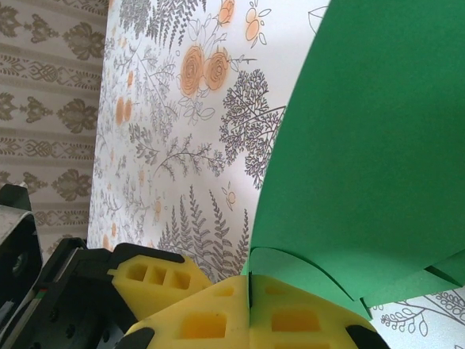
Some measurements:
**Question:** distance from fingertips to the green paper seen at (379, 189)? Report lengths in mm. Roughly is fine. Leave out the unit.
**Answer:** 48

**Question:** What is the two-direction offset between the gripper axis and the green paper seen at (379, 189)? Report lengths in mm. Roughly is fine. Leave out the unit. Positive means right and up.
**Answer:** 36, 31

